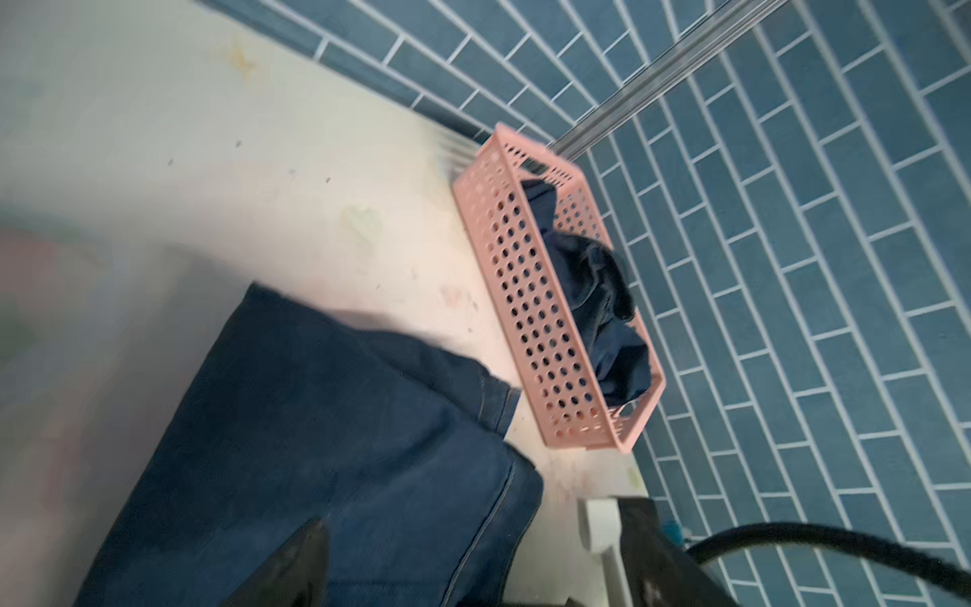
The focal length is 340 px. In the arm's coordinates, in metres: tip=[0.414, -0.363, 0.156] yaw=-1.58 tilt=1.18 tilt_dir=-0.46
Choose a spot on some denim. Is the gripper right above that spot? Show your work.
Denim: at (349, 426)
Where the gripper would land: (273, 534)
Gap right in the image ≈ 0.014 m
Gap up in the image ≈ 0.049 m
Image right, in the arm's axes = (cos(yaw), sin(yaw)) = (cos(-1.58), sin(-1.58)) = (-0.009, -1.000)
Image up, in the arm's axes = (-sin(yaw), cos(yaw)) = (1.000, -0.009)
Move = gap right · image right + gap up · image up = 0.014 · (-0.009, -1.000) + 0.049 · (1.000, -0.009) = (0.049, -0.014) m
Target = tip + move = (0.414, -0.363) + (0.049, -0.014) = (0.463, -0.377) m
Distance to move = √(0.049² + (-0.014)²) = 0.051 m
Lined up (within 0.02 m)? 0.051 ≥ 0.02, so no
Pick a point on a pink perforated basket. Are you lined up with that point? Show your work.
Pink perforated basket: at (574, 418)
Where the gripper would land: (273, 534)
Gap right in the image ≈ 0.250 m
Gap up in the image ≈ 0.097 m
Image right, in the arm's axes = (cos(yaw), sin(yaw)) = (cos(-1.58), sin(-1.58)) = (-0.009, -1.000)
Image up, in the arm's axes = (-sin(yaw), cos(yaw)) = (1.000, -0.009)
Move = gap right · image right + gap up · image up = 0.250 · (-0.009, -1.000) + 0.097 · (1.000, -0.009) = (0.095, -0.251) m
Target = tip + move = (0.414, -0.363) + (0.095, -0.251) = (0.509, -0.614) m
Distance to move = √(0.095² + (-0.251)²) = 0.268 m
Lined up (within 0.02 m)? 0.268 ≥ 0.02, so no
